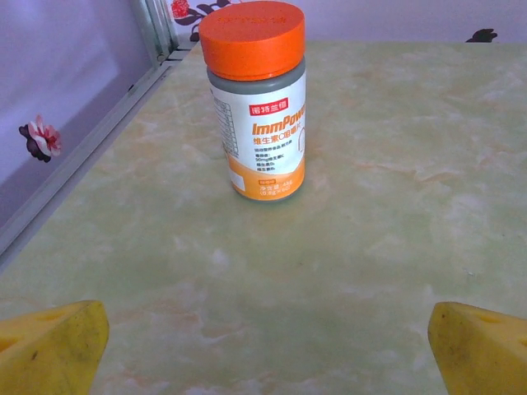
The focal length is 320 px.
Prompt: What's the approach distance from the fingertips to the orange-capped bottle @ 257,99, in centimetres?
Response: Close to 9.7 cm.

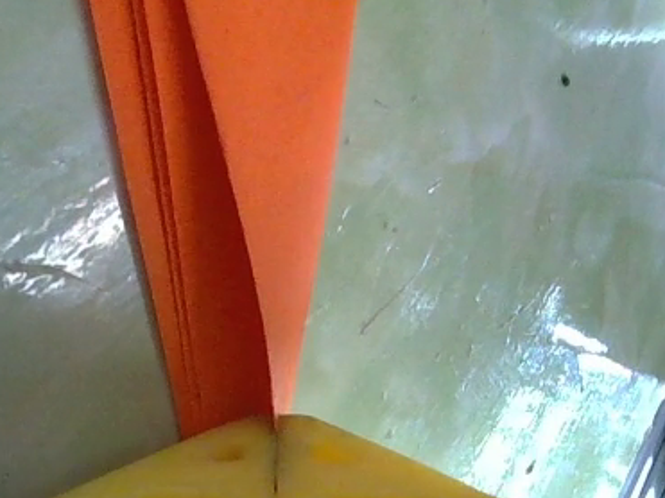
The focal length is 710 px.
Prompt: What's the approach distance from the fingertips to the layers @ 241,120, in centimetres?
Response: Close to 0.7 cm.

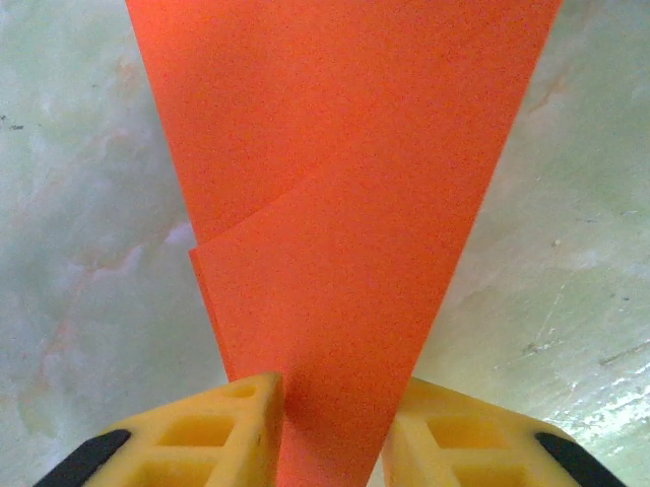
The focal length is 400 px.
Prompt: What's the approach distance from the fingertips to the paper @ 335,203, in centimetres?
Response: Close to 2.6 cm.

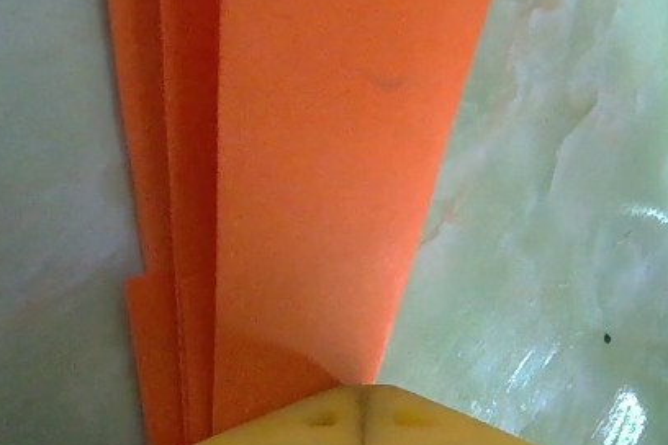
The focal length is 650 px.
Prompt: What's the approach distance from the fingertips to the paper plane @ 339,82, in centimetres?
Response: Close to 1.0 cm.

